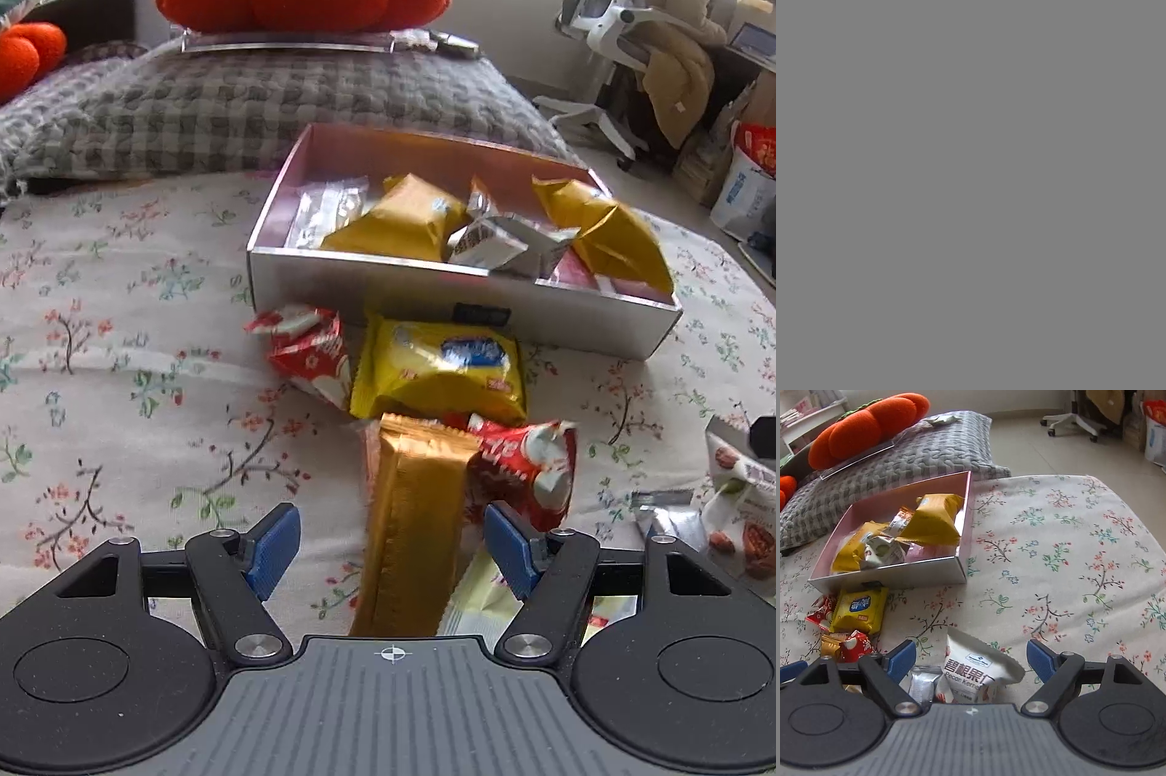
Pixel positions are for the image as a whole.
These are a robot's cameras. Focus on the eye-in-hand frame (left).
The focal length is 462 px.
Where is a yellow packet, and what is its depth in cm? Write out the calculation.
Location: (444, 369)
Opposite edges: (359, 366), (523, 374)
Size in pixels = √((523 − 359)² + (374 − 366)²) = 164 px
Physical size ≈ 8.1 cm
Depth = focal length × physical size ÷ size in pixels = 462 × 8.1 ÷ 164 = 22.8 cm
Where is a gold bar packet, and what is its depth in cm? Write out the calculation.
Location: (418, 530)
Opposite edges: (366, 524), (461, 537)
Size in pixels = √((461 − 366)² + (537 − 524)²) = 96 px
Physical size ≈ 3.6 cm
Depth = focal length × physical size ÷ size in pixels = 462 × 3.6 ÷ 96 = 17.3 cm
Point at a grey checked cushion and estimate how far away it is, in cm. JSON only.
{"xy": [246, 99], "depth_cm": 32.3}
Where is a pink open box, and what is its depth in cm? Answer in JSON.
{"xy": [455, 282], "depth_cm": 22.8}
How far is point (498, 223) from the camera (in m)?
0.245
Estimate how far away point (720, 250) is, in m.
0.440
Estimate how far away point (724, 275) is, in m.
0.398
